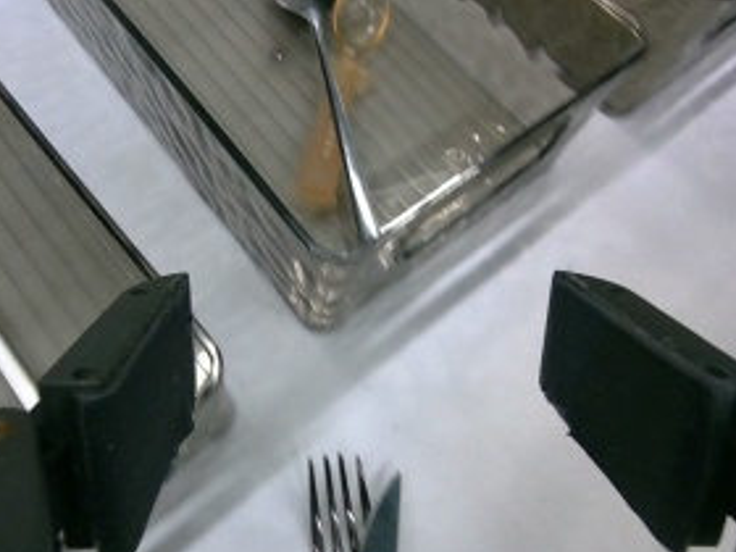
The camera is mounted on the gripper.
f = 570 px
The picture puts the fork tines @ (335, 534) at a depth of 0.203 m.
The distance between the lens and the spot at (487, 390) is 0.235 m.
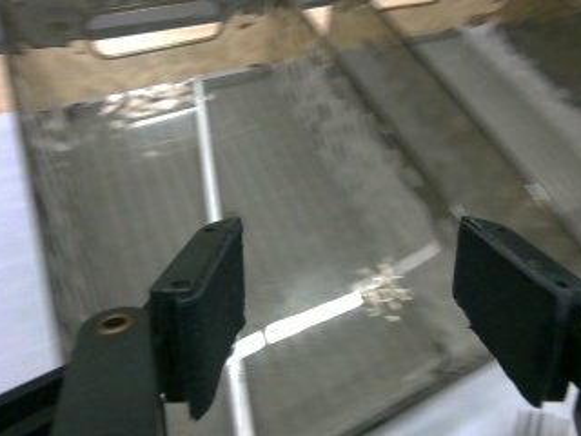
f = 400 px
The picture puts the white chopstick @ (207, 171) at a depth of 0.256 m.
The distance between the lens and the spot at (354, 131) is 0.218 m.
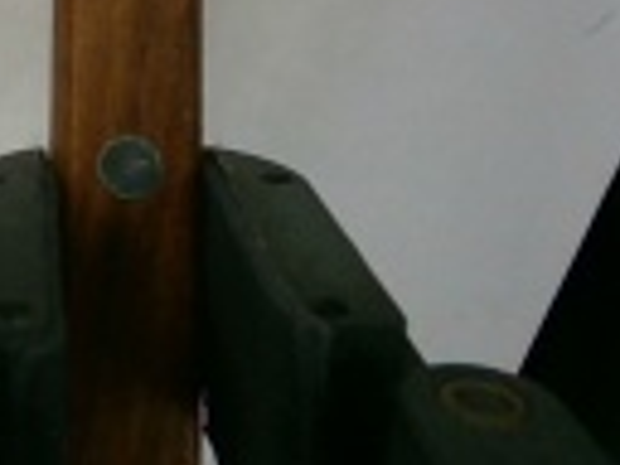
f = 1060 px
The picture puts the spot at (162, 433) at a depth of 0.089 m.
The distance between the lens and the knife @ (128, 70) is 0.083 m.
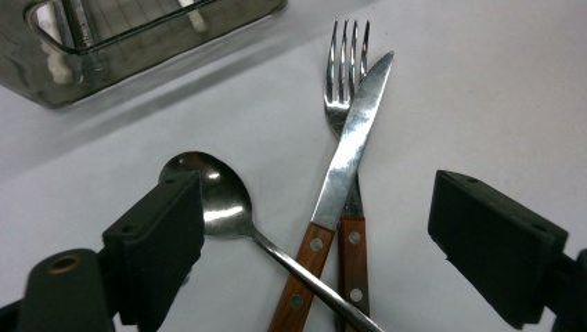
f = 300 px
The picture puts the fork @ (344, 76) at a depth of 0.173 m.
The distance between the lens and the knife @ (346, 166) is 0.160 m.
